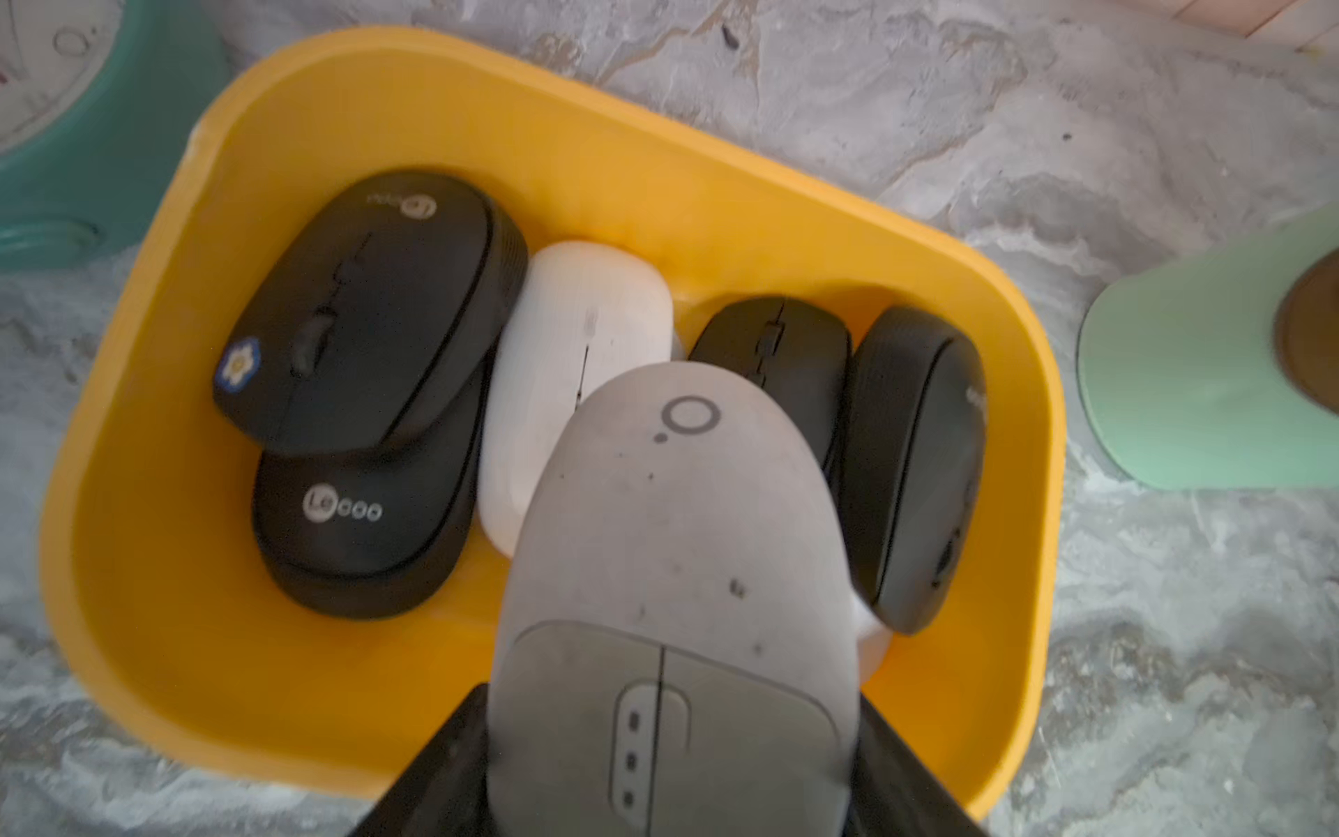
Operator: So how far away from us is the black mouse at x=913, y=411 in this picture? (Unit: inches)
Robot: 5.5 inches
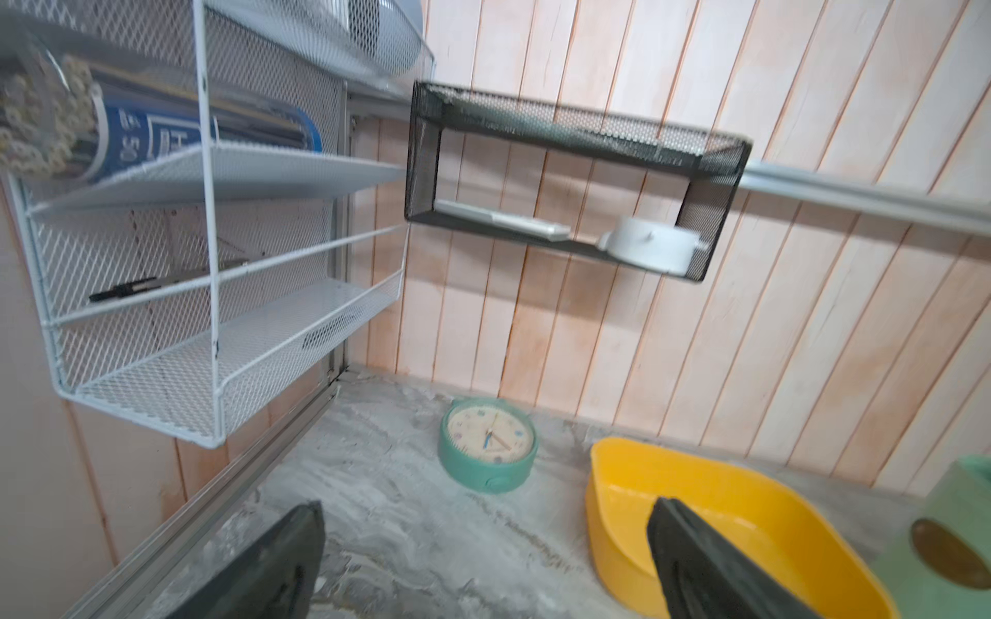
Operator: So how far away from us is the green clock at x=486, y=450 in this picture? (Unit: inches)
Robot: 15.6 inches
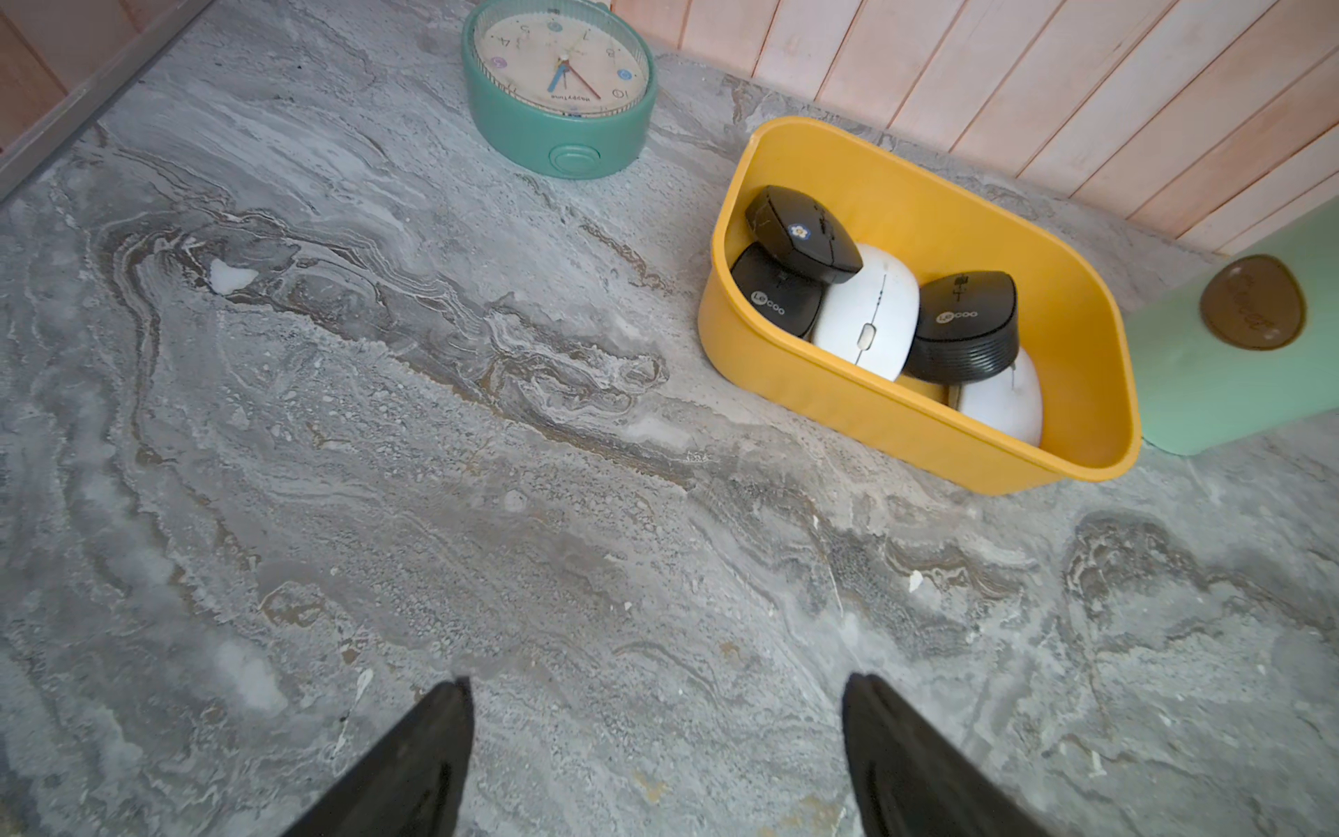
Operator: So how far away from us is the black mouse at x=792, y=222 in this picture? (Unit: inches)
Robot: 10.0 inches
